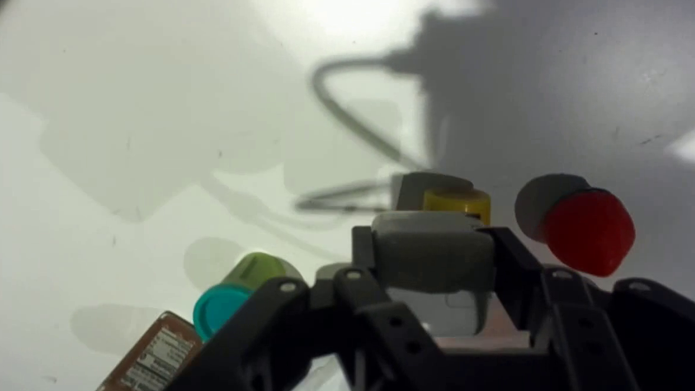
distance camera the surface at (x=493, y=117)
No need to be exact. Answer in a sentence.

It's 25 cm away.

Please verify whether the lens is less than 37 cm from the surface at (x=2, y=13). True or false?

true

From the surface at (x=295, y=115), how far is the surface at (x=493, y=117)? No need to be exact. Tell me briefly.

About 12 cm, straight-line.

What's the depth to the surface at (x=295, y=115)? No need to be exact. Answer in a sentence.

The surface at (x=295, y=115) sits about 27 cm away.

